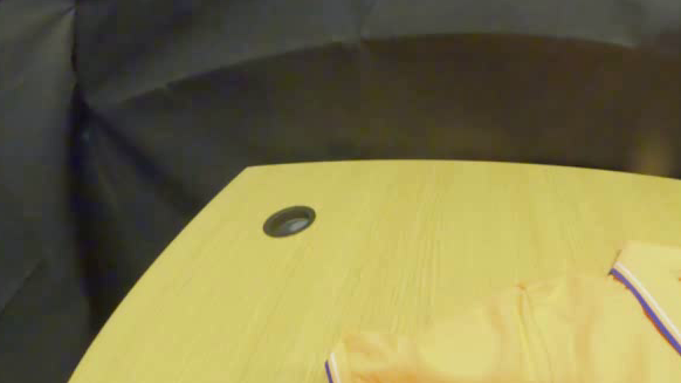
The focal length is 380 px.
> If I drew a straight line from the surface at 437,73 to the surface at 449,300, how long would it be? In inches, please. Tell me briefly.
It comes to 12.5 inches.
> is the surface at 585,88 nearer to camera compared to the surface at 366,32
Reply YES or NO.
YES
> How far does the surface at 565,375 lie from the point of view of this shot? In inches, please. Tell me briefly.
Somewhere near 6.5 inches.
> What is the depth value of the surface at 437,73? In inches, please. Tell me briefly.
Approximately 17.0 inches.
> For my depth test, please say which of the surface at 649,22 and the surface at 449,300 is the farther object. Tell me briefly.
Looks like the surface at 649,22.
